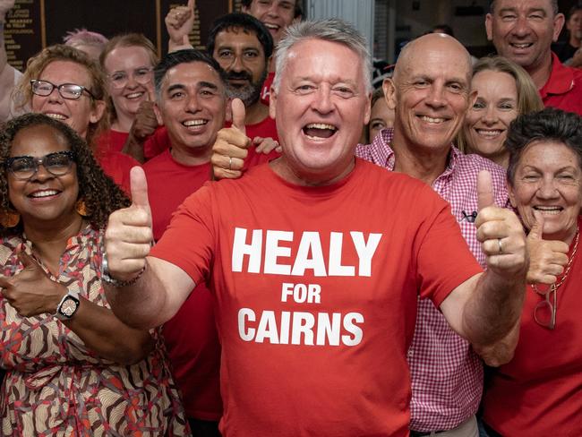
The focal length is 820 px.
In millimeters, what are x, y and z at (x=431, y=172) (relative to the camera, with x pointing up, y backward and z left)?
(150, -2648, -455)

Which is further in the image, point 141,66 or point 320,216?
point 141,66

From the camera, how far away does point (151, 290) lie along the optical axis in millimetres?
1772

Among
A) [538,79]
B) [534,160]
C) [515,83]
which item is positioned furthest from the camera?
[538,79]

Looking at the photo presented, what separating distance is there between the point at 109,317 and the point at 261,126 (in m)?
1.54

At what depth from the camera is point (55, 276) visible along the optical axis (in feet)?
8.03

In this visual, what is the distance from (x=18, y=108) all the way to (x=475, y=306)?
93.2 inches

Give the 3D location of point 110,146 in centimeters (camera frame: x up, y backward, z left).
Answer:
(32, -359, 79)

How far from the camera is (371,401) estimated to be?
1930 mm

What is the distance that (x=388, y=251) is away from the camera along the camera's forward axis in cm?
196

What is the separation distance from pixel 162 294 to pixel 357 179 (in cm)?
60

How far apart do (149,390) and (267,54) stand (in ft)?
6.76

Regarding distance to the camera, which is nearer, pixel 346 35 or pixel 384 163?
pixel 346 35

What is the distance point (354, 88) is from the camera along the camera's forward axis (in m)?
2.07

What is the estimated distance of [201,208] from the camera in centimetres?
203

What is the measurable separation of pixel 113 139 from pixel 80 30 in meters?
1.24

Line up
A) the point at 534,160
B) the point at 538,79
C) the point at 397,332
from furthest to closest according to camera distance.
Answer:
1. the point at 538,79
2. the point at 534,160
3. the point at 397,332

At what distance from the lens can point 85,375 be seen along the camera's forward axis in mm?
2387

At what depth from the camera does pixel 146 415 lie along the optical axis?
2439 millimetres

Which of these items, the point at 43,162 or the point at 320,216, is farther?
the point at 43,162

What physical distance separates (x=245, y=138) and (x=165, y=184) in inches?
36.5

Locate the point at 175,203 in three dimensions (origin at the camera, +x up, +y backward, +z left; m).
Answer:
(0.06, -3.04, 0.43)

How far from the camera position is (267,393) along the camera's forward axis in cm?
193
